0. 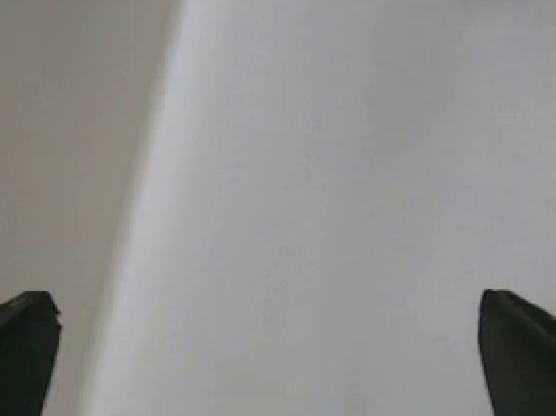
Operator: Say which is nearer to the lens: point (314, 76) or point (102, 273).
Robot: Going with point (314, 76).
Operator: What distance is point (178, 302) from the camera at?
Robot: Approximately 54.6 centimetres.
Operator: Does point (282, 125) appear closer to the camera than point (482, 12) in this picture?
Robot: nope
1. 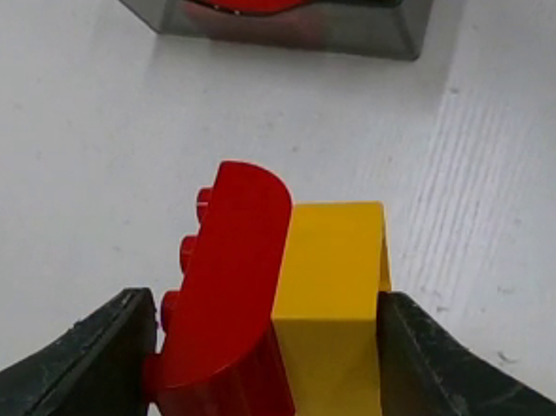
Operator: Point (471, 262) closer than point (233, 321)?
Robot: nope
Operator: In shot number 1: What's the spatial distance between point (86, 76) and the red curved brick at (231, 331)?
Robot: It comes to 32.6 centimetres.
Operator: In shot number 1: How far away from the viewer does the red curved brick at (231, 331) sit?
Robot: The depth is 13.2 centimetres.
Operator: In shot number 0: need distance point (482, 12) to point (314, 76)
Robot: approx 12.4 centimetres
